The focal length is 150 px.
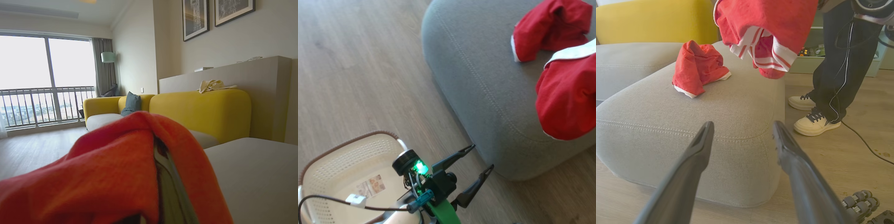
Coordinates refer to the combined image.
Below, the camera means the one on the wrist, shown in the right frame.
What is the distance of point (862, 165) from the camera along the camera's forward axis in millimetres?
651

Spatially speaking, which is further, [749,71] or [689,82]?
[749,71]

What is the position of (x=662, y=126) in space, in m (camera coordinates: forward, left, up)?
(0.357, 0.192, -0.034)

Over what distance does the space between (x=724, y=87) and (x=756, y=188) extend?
285mm

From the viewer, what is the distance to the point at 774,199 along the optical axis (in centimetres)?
54.7

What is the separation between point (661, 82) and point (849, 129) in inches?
37.24

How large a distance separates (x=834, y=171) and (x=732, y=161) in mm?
524

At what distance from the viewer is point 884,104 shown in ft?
3.36

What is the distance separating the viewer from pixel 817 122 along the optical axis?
79.3 centimetres

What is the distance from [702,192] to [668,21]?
1.19 metres

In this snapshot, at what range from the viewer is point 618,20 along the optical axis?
1.17 m

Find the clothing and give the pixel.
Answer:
(767, 25)

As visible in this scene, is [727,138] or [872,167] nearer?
[727,138]

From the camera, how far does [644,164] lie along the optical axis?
0.40m

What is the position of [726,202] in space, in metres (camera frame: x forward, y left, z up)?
(0.421, 0.052, -0.249)

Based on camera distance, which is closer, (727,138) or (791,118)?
(727,138)

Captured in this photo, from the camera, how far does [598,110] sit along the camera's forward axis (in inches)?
16.46

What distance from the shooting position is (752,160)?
33.2 centimetres
